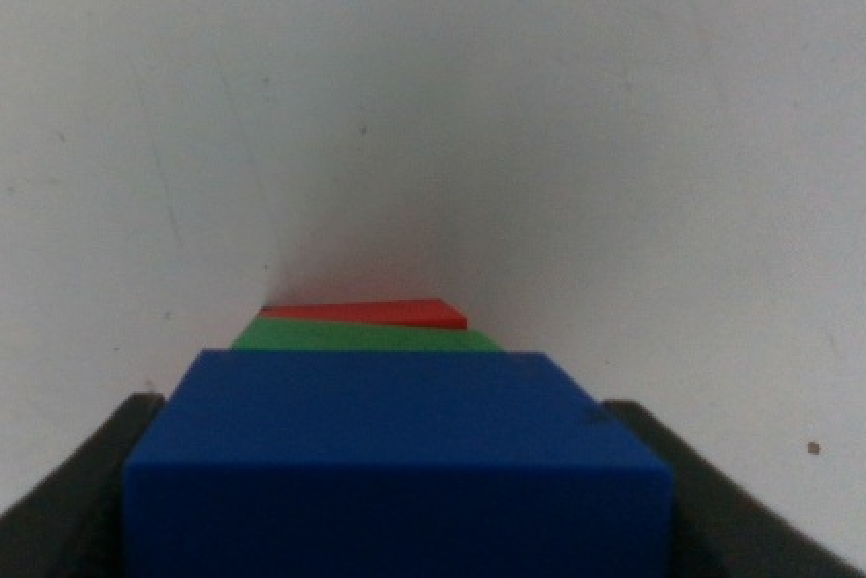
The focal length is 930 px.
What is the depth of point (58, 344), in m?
0.257
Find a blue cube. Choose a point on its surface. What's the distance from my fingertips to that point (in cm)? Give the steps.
Where the fingertips would meet: at (375, 476), depth ≈ 11.9 cm
Blue cube: at (385, 476), depth ≈ 9.8 cm
Forward = object depth - fingertip depth = 9.8 - 11.9 = -2.1 cm
Right of the fingertips ≈ 0.0 cm
Down from the fingertips ≈ -0.6 cm
Total distance = √(forward² + right² + down²) = √((-2.1)² + 0.0² + (-0.6)²) = 2.2 cm
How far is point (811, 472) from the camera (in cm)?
26.6
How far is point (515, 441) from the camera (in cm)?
10.6
